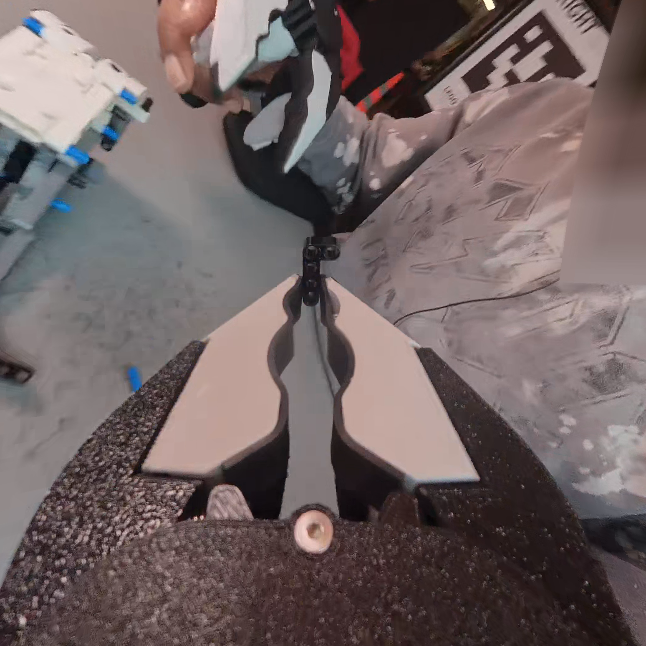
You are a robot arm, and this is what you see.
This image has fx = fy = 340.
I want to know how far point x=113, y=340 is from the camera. About 0.203 m.
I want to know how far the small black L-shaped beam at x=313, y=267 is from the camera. About 0.140 m.
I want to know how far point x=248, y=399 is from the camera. About 0.079 m.
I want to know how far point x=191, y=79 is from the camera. About 0.180 m.
